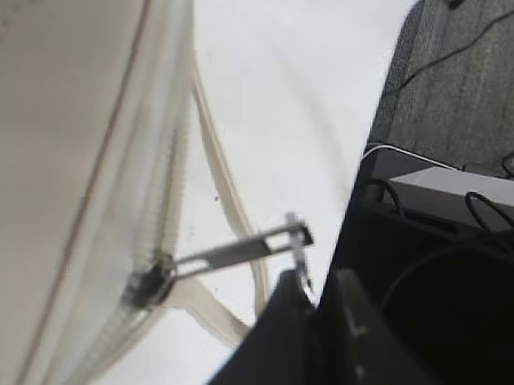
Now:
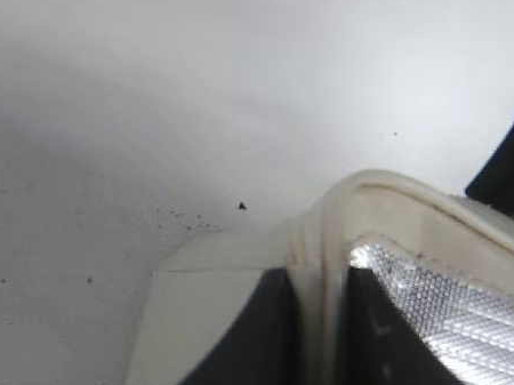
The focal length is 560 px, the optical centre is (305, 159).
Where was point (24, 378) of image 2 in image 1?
out of view
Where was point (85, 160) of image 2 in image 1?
out of view
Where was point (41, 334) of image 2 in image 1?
out of view
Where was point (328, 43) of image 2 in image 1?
out of view
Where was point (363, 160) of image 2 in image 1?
out of view
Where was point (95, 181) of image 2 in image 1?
out of view
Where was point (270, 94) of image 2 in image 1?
out of view
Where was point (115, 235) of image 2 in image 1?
out of view
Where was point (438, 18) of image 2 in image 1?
out of view
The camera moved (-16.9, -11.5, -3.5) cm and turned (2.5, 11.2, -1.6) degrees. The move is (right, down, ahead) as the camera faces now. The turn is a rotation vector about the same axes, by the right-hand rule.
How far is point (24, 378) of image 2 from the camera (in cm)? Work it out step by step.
Match in image 1: out of view, so can't triangulate
Depth by eye ≈ 20.3 cm
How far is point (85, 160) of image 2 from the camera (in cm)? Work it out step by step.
Match in image 1: out of view, so can't triangulate
Depth by eye ≈ 22.3 cm
